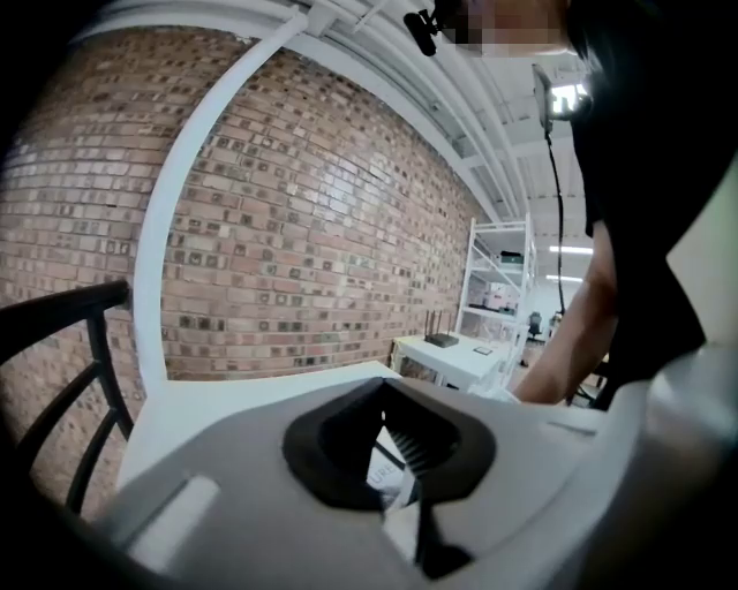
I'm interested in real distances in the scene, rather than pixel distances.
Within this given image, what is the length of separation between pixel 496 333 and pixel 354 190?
2970 millimetres

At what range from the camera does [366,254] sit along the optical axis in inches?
36.87

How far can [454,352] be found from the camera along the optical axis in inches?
39.99

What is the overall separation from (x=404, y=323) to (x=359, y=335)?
1.252 ft

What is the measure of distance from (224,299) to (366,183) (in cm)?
88.4

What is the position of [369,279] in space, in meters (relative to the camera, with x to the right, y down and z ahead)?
(-0.011, -0.077, 0.974)

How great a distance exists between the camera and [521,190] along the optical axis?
1.451 meters

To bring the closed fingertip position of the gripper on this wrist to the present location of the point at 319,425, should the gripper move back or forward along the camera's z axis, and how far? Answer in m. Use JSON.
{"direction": "back", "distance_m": 0.055}

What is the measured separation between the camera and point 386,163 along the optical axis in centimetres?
92.4

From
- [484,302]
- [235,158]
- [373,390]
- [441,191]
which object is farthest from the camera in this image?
[484,302]

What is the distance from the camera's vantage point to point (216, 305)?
0.538 meters

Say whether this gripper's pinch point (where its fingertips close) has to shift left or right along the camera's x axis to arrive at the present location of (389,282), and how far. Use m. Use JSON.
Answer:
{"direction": "right", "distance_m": 0.102}

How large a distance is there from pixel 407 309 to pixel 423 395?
115.7cm

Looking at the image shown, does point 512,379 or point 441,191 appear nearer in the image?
point 441,191

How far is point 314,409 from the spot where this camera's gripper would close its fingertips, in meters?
0.055

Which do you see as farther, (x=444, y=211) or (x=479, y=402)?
(x=444, y=211)

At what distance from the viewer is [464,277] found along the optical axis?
5.629ft

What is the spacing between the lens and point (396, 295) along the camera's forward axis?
44.24 inches

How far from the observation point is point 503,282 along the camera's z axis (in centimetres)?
188.2

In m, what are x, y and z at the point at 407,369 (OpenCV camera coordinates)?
(0.278, 0.589, 1.264)

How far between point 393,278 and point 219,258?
2.984 feet

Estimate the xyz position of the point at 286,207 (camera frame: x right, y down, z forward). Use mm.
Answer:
(-364, -366, 659)

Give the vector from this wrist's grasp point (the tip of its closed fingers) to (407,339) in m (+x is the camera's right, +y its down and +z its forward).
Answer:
(0.241, 0.267, 1.056)

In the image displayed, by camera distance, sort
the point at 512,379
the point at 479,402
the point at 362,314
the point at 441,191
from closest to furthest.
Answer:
the point at 479,402, the point at 362,314, the point at 441,191, the point at 512,379

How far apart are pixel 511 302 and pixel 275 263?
2450 mm

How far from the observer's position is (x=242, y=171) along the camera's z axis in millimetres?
517
